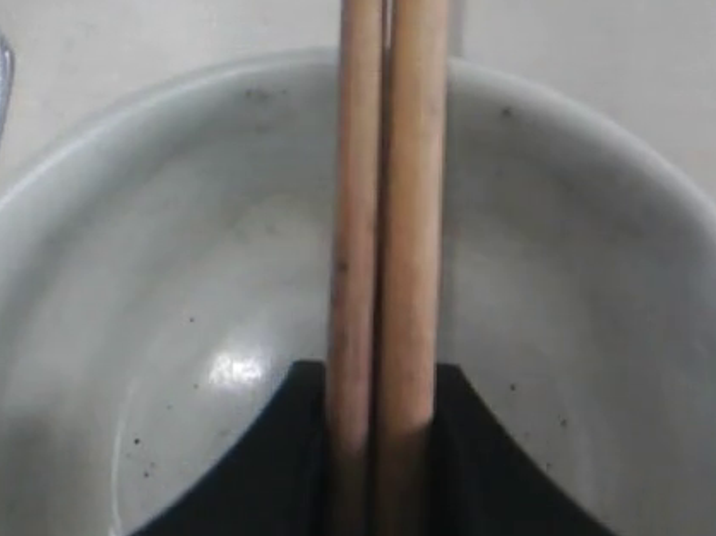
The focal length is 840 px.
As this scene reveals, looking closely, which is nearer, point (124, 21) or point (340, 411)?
point (340, 411)

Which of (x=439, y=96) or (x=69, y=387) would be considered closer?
(x=439, y=96)

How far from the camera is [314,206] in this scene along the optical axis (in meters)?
0.152

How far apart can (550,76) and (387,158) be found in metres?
0.078

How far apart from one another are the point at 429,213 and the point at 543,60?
80 mm

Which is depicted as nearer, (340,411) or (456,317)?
(340,411)

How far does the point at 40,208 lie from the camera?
120 millimetres

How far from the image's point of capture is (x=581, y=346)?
0.152 metres

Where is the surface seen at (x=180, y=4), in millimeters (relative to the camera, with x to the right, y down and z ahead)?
(-35, -53, 165)

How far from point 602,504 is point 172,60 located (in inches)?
4.53

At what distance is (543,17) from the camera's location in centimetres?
16.5

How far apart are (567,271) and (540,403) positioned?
25 mm

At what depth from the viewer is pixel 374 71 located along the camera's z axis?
9.8 centimetres

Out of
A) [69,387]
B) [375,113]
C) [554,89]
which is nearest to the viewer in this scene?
[375,113]

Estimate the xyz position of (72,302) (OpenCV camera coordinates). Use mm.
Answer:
(-46, 6, 138)

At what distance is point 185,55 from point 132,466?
7.8 centimetres

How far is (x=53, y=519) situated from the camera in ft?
0.467

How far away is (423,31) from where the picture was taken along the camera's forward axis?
0.097 metres

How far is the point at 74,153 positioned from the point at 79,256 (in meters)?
0.023

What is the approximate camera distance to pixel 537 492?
0.283ft

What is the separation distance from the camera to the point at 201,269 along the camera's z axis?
0.500 feet

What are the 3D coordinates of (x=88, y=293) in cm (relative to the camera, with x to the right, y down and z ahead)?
(-4.5, 0.4, 14.0)

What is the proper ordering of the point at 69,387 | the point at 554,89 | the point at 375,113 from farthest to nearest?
the point at 554,89, the point at 69,387, the point at 375,113
